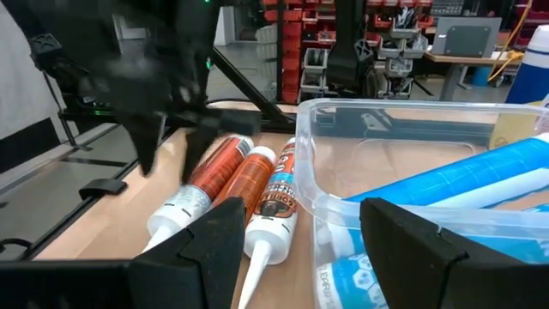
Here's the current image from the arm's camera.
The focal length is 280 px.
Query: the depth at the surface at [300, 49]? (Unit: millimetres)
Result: I'd estimate 2318 mm.
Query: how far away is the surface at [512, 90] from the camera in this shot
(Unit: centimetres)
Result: Estimated at 42 cm.
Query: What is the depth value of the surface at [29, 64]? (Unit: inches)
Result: 79 in or so.
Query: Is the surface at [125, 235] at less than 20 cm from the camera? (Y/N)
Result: N
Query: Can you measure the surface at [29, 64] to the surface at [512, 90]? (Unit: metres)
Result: approx 2.75 m
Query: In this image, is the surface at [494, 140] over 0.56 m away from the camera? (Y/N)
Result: N
